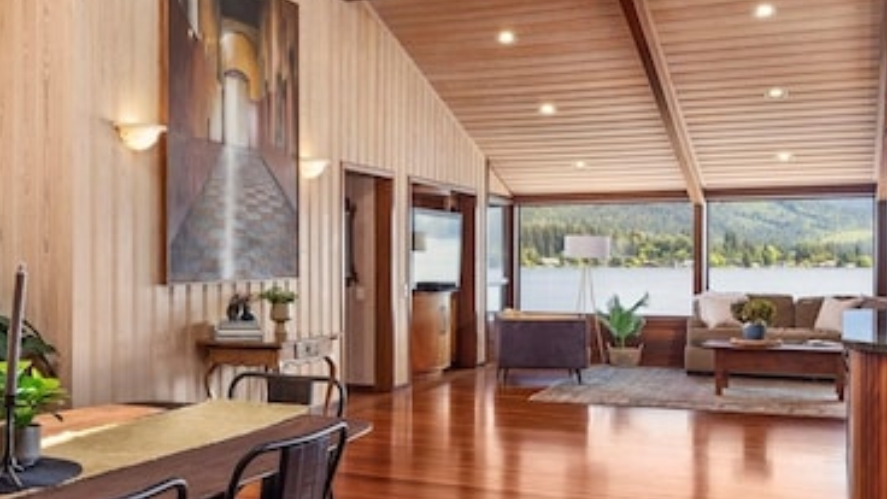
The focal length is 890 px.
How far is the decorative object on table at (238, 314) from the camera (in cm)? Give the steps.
Opposite edges: (213, 332), (264, 332)
Actual size ≈ 31.1 cm
Apparent size = 264 - 213 = 51 px
Distance = focal length × actual size / apparent size = 890 × 31.1 / 51 = 542.7 cm
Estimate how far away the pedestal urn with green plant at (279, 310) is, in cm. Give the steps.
Opposite edges: (269, 286), (286, 341)
Actual size ≈ 36.7 cm
Apparent size = √((286 - 269)² + (341 - 286)²) = 58 px
Distance = focal length × actual size / apparent size = 890 × 36.7 / 58 = 563.2 cm
